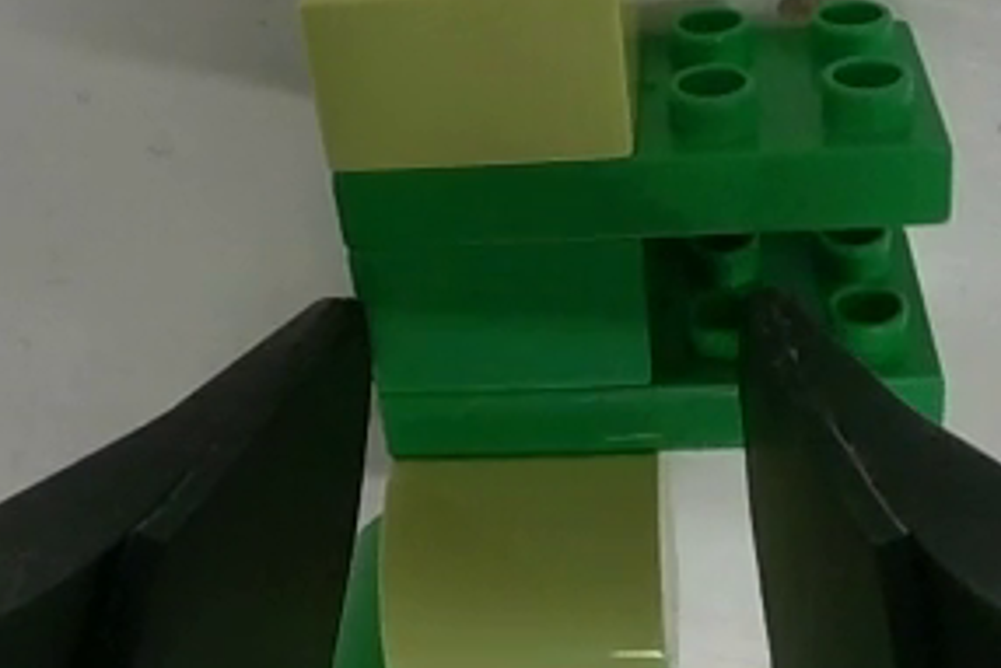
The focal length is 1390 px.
Prompt: If a robot sorting these two by position mixed up its rule and ordered them right-to-left instead of left-to-right, which comes first, the pale yellow-green brick @ (467, 26) or the green brick @ (792, 152)?
Response: the green brick

Prompt: Consider two statements: the pale yellow-green brick @ (467, 26) is to the right of the green brick @ (792, 152), and the pale yellow-green brick @ (467, 26) is to the left of the green brick @ (792, 152). Which statement holds, the first claim or the second claim?
Response: the second claim

Prompt: Discarding the one that sits higher in the picture, which of the green brick @ (792, 152) or the dark green lego @ (467, 316) is kept?
Response: the dark green lego

Prompt: Sweeping your gaze down the frame from its upper edge, which would you notice first, the pale yellow-green brick @ (467, 26) or the dark green lego @ (467, 316)?
Response: the pale yellow-green brick

Prompt: If a printer prints this photo starting from its top edge, which of the pale yellow-green brick @ (467, 26) or the green brick @ (792, 152) gets printed first?
Response: the pale yellow-green brick

